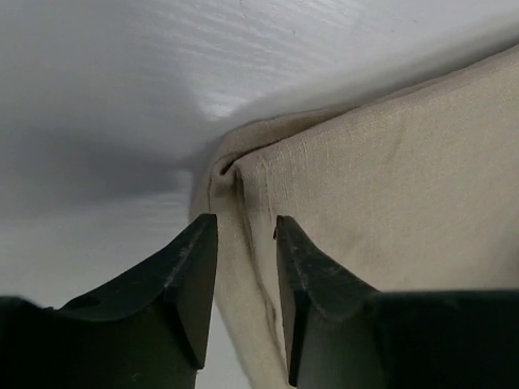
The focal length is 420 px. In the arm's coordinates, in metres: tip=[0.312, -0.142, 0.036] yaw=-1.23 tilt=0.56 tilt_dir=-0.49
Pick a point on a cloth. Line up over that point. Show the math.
Cloth: pixel (436, 184)
Going straight down, the gripper lands at: (226, 195)
Error right in the image: about 0.120 m
Error up in the image: about -0.027 m, ignoring height (the point only appears above the landing spot because of the viewpoint)
Image right, in the arm's axes = (cos(yaw), sin(yaw)) = (cos(-1.23), sin(-1.23)) = (0.334, -0.942)
Image up, in the arm's axes = (-sin(yaw), cos(yaw)) = (0.942, 0.334)
Move = error right * image right + error up * image up = 0.120 * (0.334, -0.942) + (-0.027) * (0.942, 0.334) = (0.015, -0.122) m
New position = tip + move = (0.312, -0.142) + (0.015, -0.122) = (0.327, -0.264) m
Distance to move = sqrt(0.015^2 + (-0.122)^2) = 0.123 m
Lined up before moving (within 0.02 m)? 0.123 >= 0.02, so no
